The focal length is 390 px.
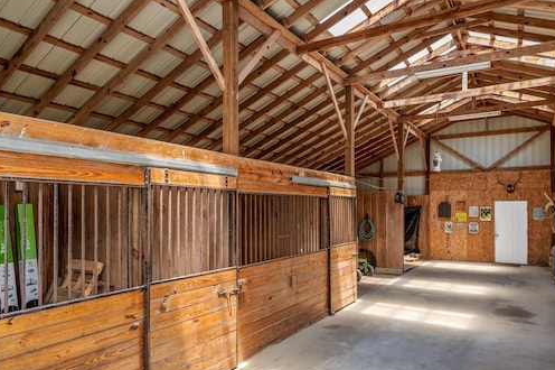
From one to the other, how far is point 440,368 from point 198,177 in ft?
9.58

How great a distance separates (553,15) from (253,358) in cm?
604

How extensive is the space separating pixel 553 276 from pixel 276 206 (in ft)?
25.3

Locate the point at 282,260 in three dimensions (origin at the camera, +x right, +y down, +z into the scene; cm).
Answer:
(7, 91, 470)

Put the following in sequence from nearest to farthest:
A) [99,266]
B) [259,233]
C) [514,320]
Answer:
[99,266], [259,233], [514,320]

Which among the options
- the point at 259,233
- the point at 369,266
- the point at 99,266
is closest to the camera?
the point at 99,266

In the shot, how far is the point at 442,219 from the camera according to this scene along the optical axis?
11.7 meters

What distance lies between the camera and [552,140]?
10.6 meters

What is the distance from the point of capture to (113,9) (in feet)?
13.6

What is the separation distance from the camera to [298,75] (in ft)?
22.5

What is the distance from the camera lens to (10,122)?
90.3 inches

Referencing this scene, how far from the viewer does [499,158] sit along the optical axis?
1131 cm

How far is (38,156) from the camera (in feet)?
7.93

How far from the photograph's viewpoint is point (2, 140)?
2234mm

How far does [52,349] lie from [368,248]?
8160 mm

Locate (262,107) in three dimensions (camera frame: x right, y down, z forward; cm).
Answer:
(-27, -144, 742)

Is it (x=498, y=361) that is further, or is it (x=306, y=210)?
(x=306, y=210)

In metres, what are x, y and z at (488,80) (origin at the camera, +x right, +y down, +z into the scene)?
(5.22, -2.58, 9.56)

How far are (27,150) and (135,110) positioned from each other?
3.71 m

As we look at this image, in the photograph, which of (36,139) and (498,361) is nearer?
(36,139)

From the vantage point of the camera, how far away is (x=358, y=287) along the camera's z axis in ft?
25.4

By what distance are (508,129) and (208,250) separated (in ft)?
35.5

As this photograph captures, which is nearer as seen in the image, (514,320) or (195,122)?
(514,320)
